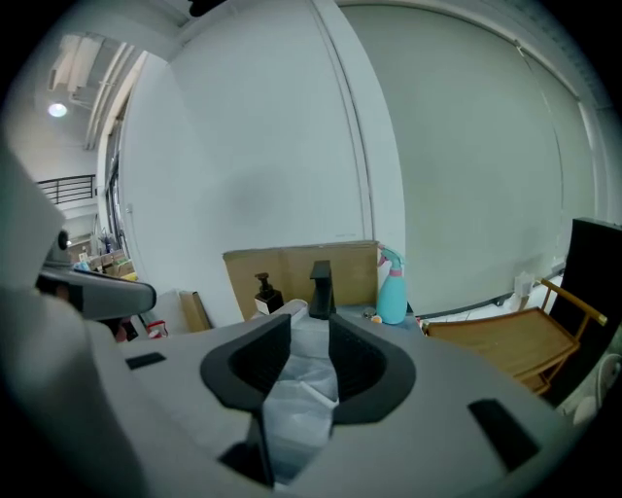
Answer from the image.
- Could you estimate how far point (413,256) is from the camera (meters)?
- roughly 0.568m
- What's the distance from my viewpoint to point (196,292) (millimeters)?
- roughly 723mm
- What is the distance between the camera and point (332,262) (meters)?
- roughly 0.454m
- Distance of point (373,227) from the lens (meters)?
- roughly 0.416m
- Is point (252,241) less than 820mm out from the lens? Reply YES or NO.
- YES
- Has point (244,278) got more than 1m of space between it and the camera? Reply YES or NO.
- NO
